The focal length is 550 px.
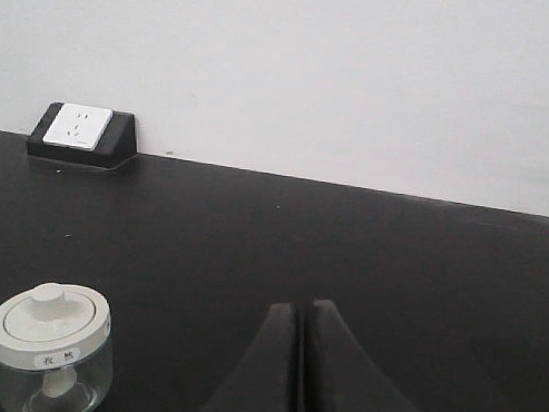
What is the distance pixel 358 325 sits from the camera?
1.856 ft

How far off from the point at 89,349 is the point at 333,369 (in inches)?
13.85

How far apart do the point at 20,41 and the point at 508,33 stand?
764 millimetres

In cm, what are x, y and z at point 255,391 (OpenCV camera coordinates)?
(-0.3, 2.8, 8.2)

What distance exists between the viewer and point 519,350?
552 mm

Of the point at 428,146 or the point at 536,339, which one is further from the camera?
the point at 428,146

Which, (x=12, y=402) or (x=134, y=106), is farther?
(x=134, y=106)

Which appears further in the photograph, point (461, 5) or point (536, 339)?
point (461, 5)

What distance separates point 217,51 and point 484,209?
1.599 ft

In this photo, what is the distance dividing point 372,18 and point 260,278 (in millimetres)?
420

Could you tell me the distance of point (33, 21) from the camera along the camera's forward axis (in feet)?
2.991

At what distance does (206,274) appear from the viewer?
62.8 cm

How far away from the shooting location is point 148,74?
903 millimetres

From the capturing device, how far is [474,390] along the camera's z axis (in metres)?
0.493

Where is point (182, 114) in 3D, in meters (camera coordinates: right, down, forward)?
(-0.153, -0.152, 0.918)

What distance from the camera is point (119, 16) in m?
0.873

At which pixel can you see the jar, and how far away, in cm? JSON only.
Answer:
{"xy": [51, 353], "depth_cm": 38.4}

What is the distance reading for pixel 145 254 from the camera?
0.657m
